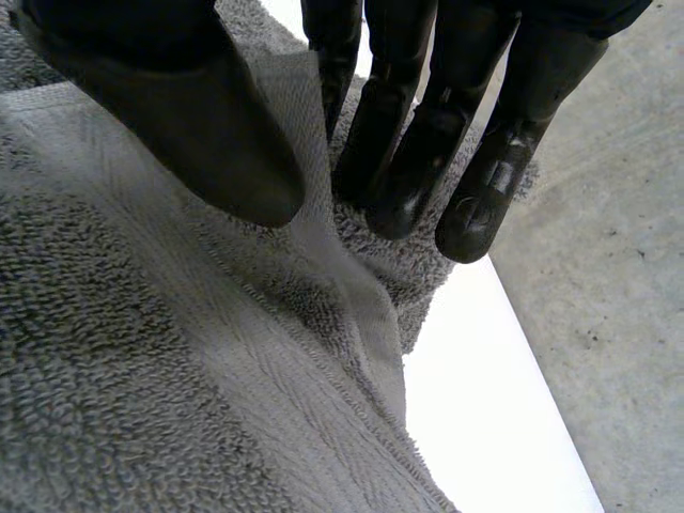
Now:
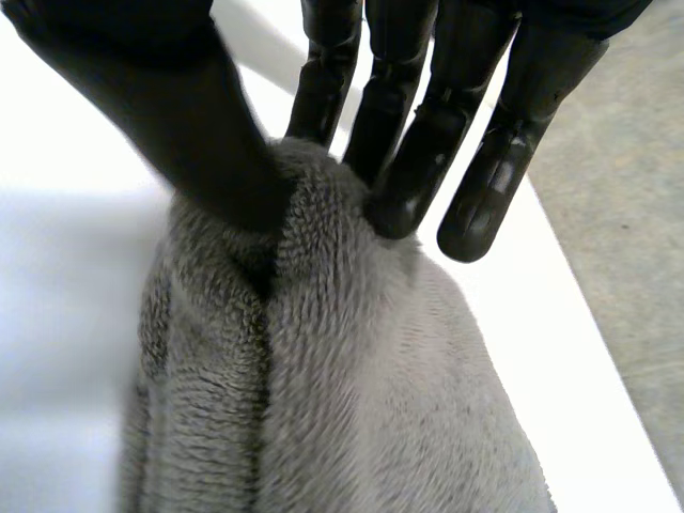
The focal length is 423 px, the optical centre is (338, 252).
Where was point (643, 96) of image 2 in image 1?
[613, 54]
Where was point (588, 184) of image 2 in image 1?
[550, 147]
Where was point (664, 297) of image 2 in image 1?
[618, 269]
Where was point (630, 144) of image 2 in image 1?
[595, 106]
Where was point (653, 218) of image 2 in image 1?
[614, 186]
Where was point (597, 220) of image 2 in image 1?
[557, 186]
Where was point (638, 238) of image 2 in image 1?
[597, 207]
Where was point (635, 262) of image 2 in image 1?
[592, 232]
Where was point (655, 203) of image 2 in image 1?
[617, 170]
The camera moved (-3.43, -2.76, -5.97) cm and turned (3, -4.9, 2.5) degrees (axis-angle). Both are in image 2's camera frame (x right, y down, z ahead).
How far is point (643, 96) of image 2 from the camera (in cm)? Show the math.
In image 1: (613, 54)
Lens distortion: small
With the camera's turn undone = (613, 54) rotated by (-3, 4.9, -2.5) degrees = (651, 56)
Parallax in y = 56 - 96 = -40 px
Pixels from centre = 56 - 252 = -196 px
Depth = (focal length · move down - pixels from centre · move ahead) / parallax = (423 · (-2.76) - (-196) · (-5.97)) / (-40) = (-1167.48 - 1170.12) / (-40) = -2337.6 / (-40) = 58.4 cm
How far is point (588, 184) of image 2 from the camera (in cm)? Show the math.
In image 1: (550, 147)
Lens distortion: small
With the camera's turn undone = (550, 147) rotated by (-3, 4.9, -2.5) degrees = (590, 156)
Parallax in y = 156 - 184 = -28 px
Pixels from centre = 156 - 252 = -96 px
Depth = (focal length · move down - pixels from centre · move ahead) / parallax = (423 · (-2.76) - (-96) · (-5.97)) / (-28) = (-1167.48 - 573.12) / (-28) = -1740.6 / (-28) = 62.2 cm
